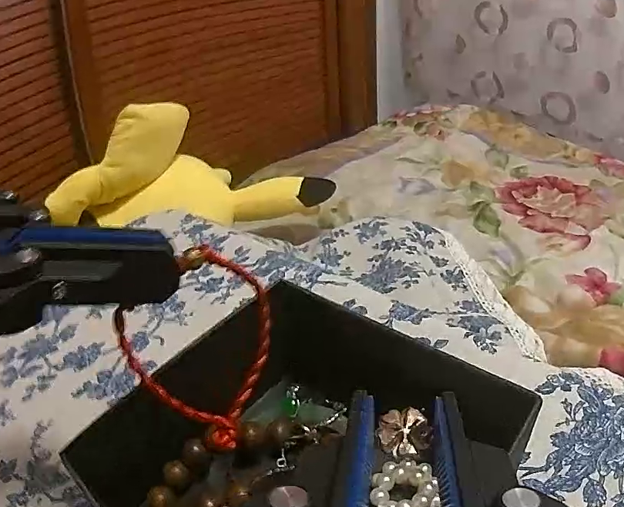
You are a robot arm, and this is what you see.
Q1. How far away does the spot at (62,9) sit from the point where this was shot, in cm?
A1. The camera sees the spot at (62,9) at a depth of 67.9 centimeters.

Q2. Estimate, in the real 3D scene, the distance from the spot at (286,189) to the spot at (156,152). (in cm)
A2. Going straight from the spot at (286,189) to the spot at (156,152) covers 20.3 centimeters.

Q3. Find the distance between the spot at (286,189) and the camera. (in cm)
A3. Along the camera's viewing axis, the spot at (286,189) is 71.0 centimeters out.

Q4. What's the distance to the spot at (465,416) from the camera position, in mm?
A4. Seen from the camera, the spot at (465,416) lies at a depth of 163 millimeters.

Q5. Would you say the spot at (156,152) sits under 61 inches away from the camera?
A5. Yes

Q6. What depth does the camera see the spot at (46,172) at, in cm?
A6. The z-distance from the camera to the spot at (46,172) is 80.0 centimeters.

